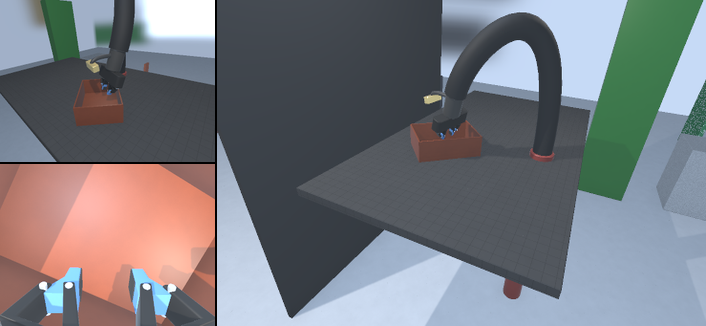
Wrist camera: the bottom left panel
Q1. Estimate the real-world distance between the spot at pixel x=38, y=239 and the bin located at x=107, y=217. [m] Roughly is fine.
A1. Approximately 0.08 m.

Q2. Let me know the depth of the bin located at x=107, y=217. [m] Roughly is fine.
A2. Its depth is about 0.18 m.

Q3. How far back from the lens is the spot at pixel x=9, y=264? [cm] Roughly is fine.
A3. Estimated at 17 cm.

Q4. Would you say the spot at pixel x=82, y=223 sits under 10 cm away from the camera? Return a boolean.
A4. False

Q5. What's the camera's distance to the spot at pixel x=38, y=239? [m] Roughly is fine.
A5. The spot at pixel x=38, y=239 sits about 0.17 m away.

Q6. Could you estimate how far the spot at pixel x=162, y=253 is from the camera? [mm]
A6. I'd say 200 mm.

